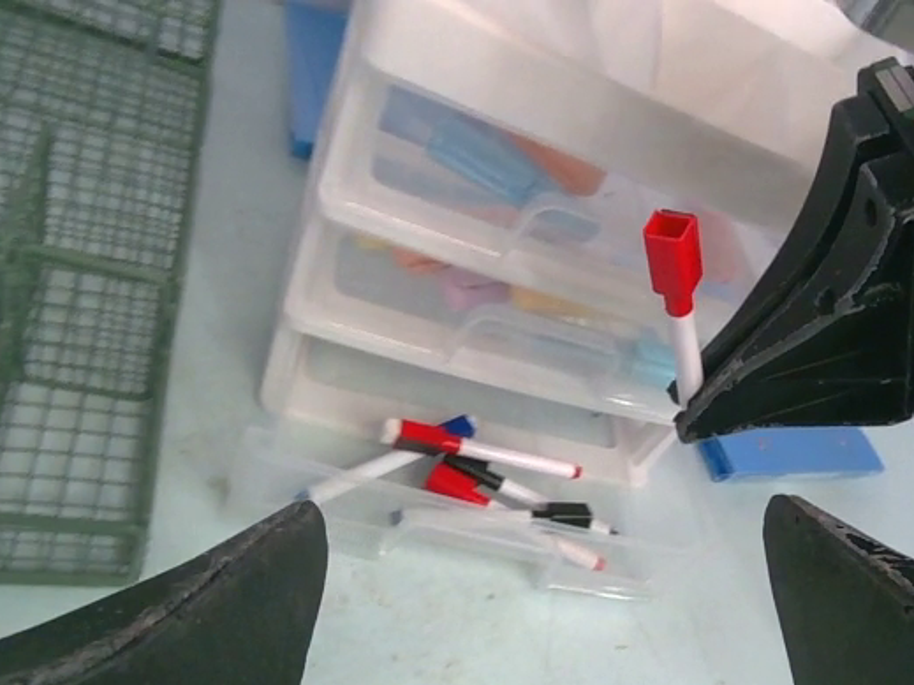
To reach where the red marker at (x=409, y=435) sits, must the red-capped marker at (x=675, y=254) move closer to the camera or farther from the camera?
farther
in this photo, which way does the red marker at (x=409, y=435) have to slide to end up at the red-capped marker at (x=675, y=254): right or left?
right
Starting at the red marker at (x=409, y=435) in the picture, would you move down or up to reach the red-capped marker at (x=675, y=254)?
up
